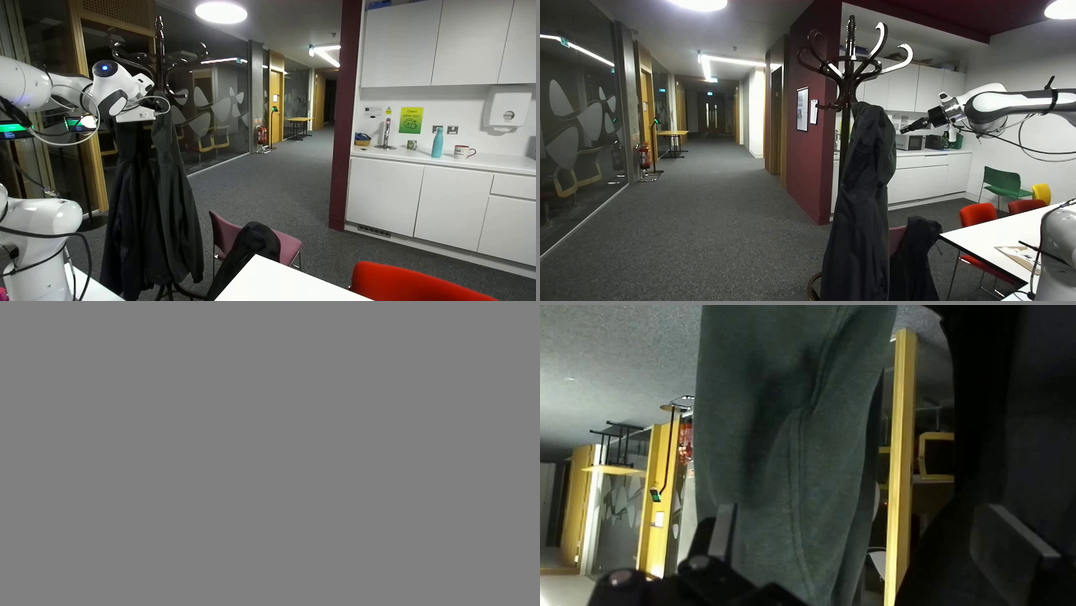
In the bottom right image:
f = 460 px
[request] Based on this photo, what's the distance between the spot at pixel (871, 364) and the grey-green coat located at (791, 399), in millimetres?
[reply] 43
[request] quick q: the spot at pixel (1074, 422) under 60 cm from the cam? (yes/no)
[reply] Yes
